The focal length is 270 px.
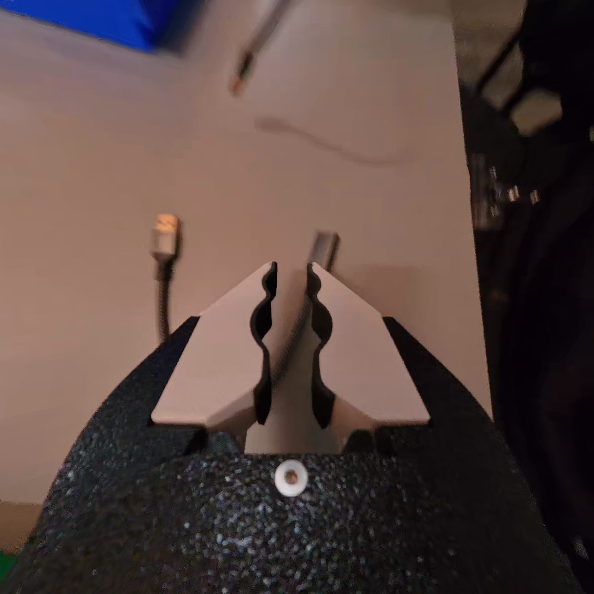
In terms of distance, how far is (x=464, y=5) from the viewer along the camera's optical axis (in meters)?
1.126

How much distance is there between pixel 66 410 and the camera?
17.8 centimetres

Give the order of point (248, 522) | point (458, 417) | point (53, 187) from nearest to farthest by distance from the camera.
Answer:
point (248, 522), point (458, 417), point (53, 187)

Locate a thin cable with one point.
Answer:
[319, 144]

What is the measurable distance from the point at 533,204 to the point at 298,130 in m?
0.231

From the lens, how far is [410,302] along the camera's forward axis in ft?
0.644

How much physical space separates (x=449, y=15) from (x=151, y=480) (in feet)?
1.208

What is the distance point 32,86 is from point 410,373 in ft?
1.105

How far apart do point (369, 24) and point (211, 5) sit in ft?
0.446

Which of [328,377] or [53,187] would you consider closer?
[328,377]

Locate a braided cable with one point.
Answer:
[293, 334]

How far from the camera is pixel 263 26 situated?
0.734 ft

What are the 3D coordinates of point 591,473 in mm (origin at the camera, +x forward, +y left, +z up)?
(196, -211, -126)

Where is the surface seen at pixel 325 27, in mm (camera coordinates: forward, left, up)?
(225, -24, 230)

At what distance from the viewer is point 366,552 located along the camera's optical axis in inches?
1.66

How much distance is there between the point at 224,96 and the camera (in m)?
0.214

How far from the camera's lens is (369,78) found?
0.220m

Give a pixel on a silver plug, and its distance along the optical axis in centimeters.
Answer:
(165,233), 19.0 centimeters

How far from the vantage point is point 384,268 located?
19.9 cm

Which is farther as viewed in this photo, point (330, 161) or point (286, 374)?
point (330, 161)
